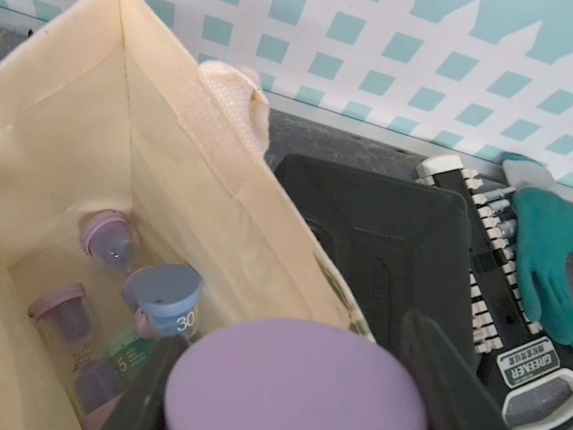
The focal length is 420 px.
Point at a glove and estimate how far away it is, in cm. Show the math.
Location: (552, 226)
Edges: (548, 172), (568, 344)
Apparent span = sqrt((568 - 548)^2 + (344 - 172)^2) = 173 px
True span: about 19.4 cm
Depth = focal length * true span / apparent span = 420 * 19.4 / 173 = 47.1 cm
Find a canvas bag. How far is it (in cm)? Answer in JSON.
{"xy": [35, 123], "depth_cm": 18.7}
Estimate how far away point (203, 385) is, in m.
0.08
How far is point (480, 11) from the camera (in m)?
0.36
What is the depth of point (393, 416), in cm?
7.4
